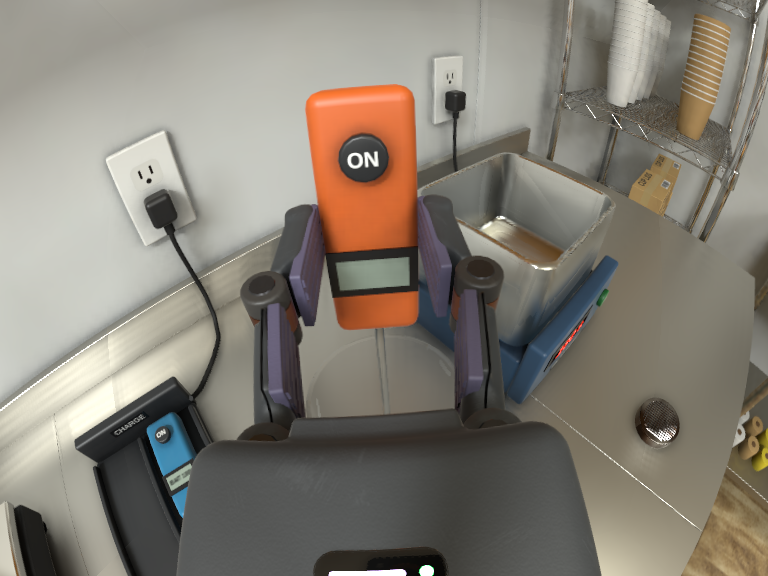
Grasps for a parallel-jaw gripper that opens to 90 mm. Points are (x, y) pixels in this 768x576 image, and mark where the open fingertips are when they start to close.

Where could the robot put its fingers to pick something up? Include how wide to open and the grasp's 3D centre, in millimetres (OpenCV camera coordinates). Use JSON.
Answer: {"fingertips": [[636, 397], [673, 451]], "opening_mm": 79, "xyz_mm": [293, 147, 283]}

